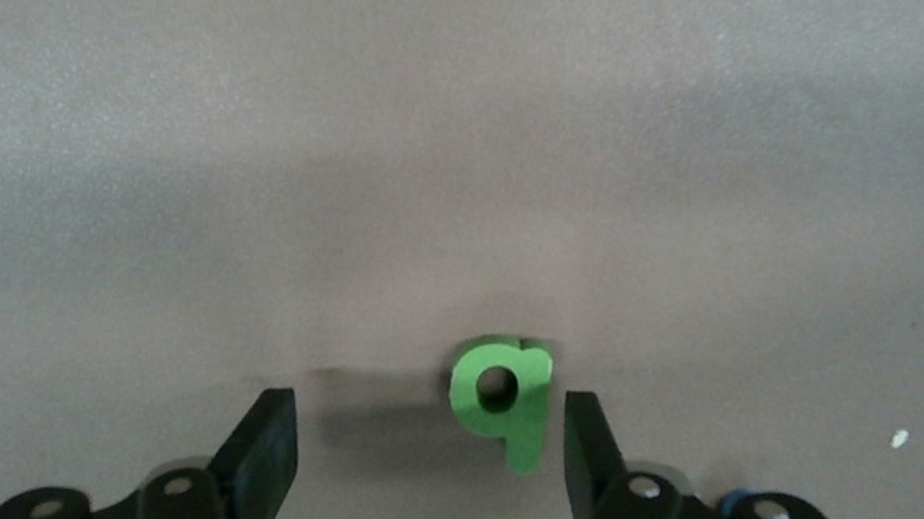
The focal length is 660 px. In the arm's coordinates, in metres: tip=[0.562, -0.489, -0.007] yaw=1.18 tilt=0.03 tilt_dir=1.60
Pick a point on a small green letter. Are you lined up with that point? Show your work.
Small green letter: at (499, 406)
Going straight down, the gripper lands at: (428, 441)
Error right in the image ≈ 0.018 m
Error up in the image ≈ 0.009 m
Image right, in the arm's axes = (cos(yaw), sin(yaw)) = (cos(1.18), sin(1.18)) = (0.381, 0.925)
Image up, in the arm's axes = (-sin(yaw), cos(yaw)) = (-0.925, 0.381)
Move = error right · image right + error up · image up = 0.018 · (0.381, 0.925) + 0.009 · (-0.925, 0.381) = (-0.001, 0.020) m
Target = tip + move = (0.562, -0.489) + (-0.001, 0.020) = (0.561, -0.469) m
Distance to move = √((-0.001)² + 0.020²) = 0.02002 m
Lined up (within 0.02 m)? 0.02002 ≥ 0.02, so no
